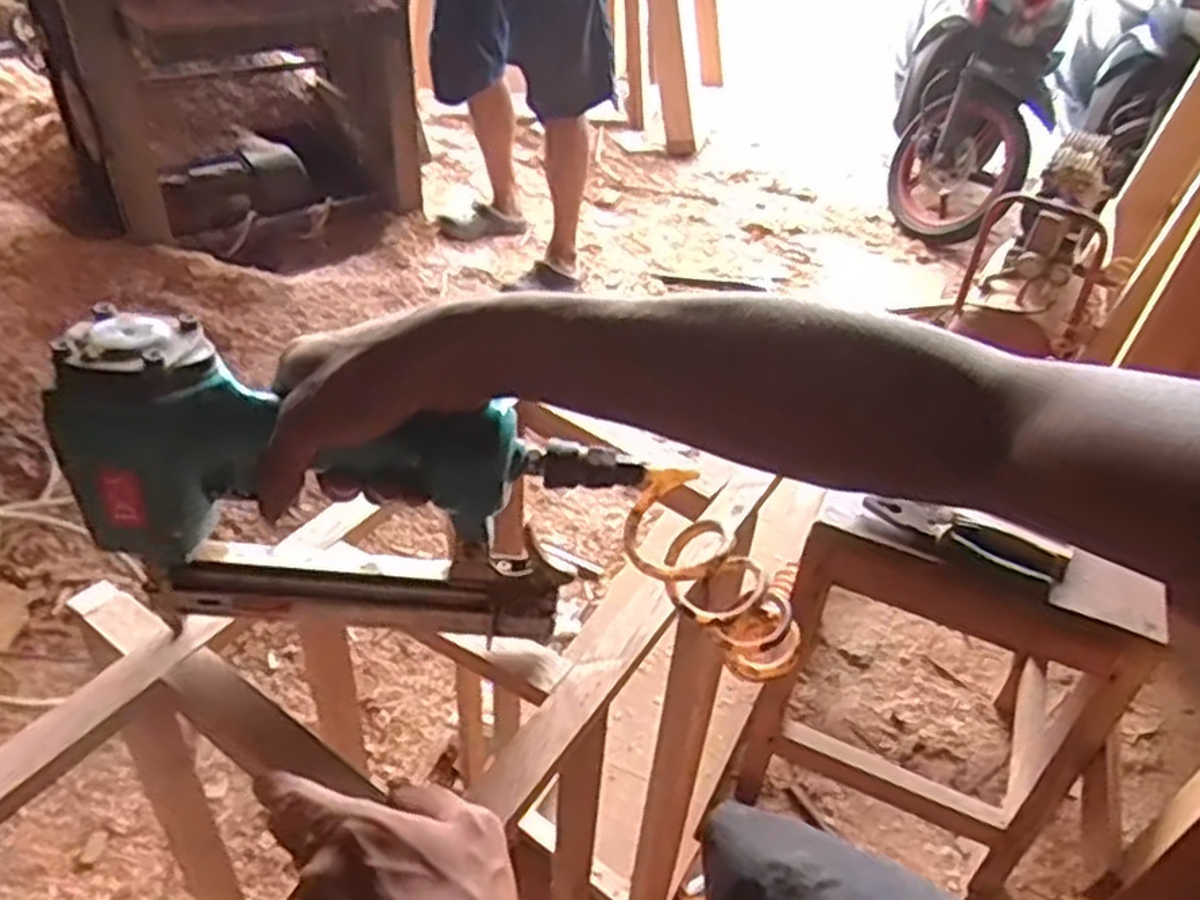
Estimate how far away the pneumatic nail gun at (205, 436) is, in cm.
44.3
